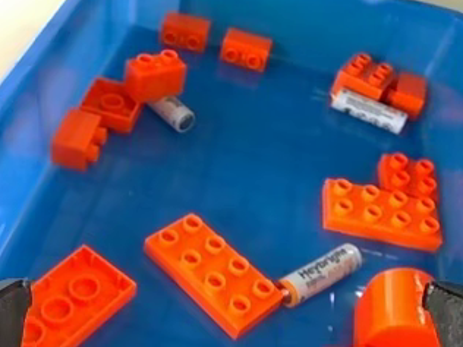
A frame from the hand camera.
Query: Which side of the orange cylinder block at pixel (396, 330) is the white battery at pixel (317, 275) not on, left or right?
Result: right
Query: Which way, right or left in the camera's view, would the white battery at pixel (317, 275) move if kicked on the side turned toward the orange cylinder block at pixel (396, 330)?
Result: left
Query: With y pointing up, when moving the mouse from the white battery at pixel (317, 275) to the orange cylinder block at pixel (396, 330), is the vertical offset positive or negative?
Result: negative
